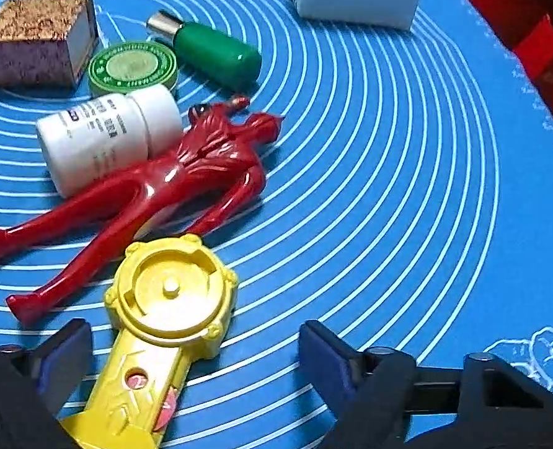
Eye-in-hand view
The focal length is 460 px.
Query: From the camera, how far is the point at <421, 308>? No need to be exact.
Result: 8 inches
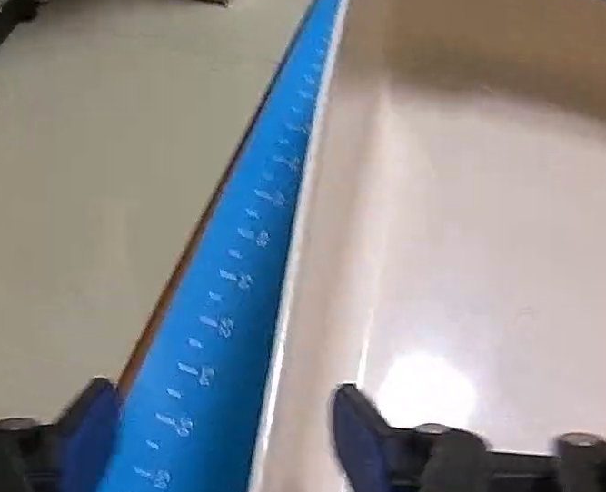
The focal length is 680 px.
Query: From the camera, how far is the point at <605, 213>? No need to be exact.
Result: 11 inches
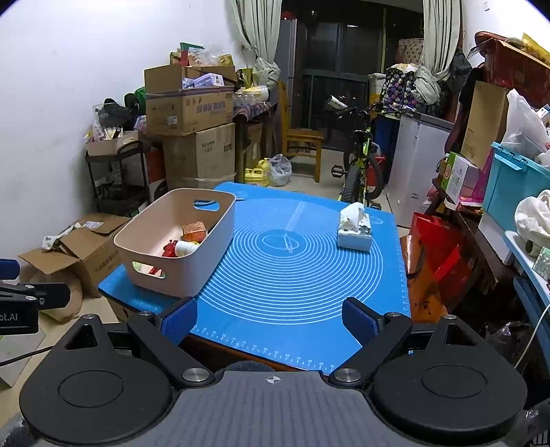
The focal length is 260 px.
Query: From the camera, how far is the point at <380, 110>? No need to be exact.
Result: 74 inches
